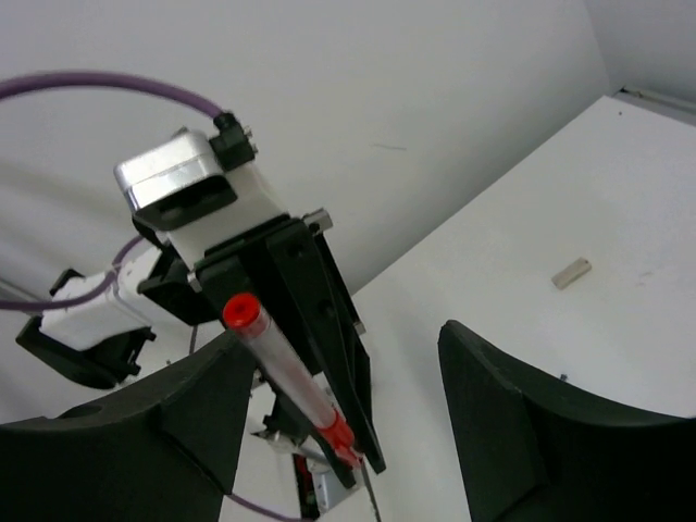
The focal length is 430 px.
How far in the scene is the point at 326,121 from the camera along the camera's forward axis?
788 mm

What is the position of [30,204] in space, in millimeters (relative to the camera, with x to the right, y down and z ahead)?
(-551, -104, 717)

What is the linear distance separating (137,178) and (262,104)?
0.621 metres

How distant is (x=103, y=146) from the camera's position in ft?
2.281

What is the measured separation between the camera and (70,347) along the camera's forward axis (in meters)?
0.452

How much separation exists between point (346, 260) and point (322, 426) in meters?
0.811

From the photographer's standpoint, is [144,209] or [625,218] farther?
[625,218]

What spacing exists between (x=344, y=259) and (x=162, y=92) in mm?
766

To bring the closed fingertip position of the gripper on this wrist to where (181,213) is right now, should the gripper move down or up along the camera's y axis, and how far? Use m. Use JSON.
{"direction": "up", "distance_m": 0.046}

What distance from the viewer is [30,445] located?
0.045 m

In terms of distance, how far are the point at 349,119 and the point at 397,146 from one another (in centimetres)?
11.5

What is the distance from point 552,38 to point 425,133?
0.296 meters

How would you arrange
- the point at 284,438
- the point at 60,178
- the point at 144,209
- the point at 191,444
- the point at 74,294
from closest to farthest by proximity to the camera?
the point at 191,444 < the point at 144,209 < the point at 74,294 < the point at 284,438 < the point at 60,178

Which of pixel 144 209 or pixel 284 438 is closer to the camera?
pixel 144 209

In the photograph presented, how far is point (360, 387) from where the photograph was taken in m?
0.242

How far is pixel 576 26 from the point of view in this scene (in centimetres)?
81.1

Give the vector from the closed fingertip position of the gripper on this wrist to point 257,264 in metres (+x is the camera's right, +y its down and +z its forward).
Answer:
(-0.047, -0.022, 0.068)

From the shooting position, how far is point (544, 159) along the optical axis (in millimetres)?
793

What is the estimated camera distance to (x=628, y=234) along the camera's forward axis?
0.604m

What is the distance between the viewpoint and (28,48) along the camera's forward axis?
0.609 metres

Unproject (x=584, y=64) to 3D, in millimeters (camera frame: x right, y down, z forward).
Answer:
(463, -408, 858)

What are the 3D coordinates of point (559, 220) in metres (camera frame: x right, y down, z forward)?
(0.331, -0.075, 0.692)

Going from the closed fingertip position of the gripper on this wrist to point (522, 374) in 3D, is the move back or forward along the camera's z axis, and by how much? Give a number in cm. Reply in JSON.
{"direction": "back", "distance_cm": 5.5}

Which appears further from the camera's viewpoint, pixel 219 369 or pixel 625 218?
pixel 625 218

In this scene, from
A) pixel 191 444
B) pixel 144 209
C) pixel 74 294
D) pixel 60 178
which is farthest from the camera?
pixel 60 178

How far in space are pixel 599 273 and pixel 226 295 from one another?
561 millimetres

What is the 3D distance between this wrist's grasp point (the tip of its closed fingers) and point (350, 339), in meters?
0.099
